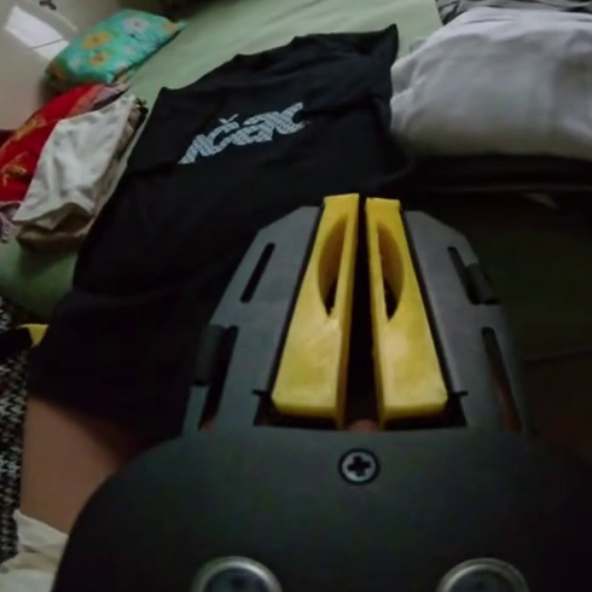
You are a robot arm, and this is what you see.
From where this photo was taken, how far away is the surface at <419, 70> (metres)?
Roughly 0.279 metres.
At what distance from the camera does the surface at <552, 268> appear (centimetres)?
Roughly 26.1 centimetres.
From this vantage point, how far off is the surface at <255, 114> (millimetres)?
Roughly 566 millimetres.
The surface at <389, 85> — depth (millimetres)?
Roughly 438 millimetres.
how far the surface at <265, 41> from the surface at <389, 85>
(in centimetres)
Roughly 54.5 centimetres.
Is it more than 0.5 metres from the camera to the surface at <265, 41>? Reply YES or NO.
YES.
